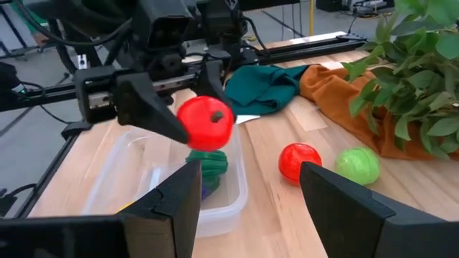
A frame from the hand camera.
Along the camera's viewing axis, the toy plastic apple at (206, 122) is 215 mm out.
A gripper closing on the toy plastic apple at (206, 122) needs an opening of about 48 mm.
